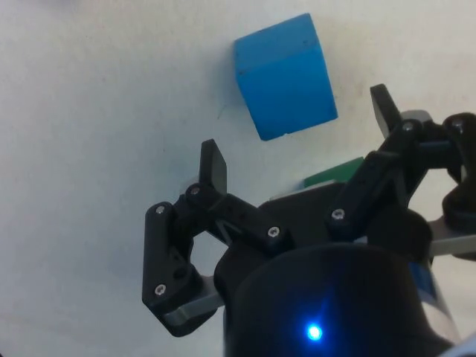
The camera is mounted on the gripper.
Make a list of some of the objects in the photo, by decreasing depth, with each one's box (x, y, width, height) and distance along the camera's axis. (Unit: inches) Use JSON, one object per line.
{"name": "green block", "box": [304, 157, 60, 30], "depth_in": 13.8}
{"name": "blue cube", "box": [234, 13, 103, 128], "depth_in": 10.0}

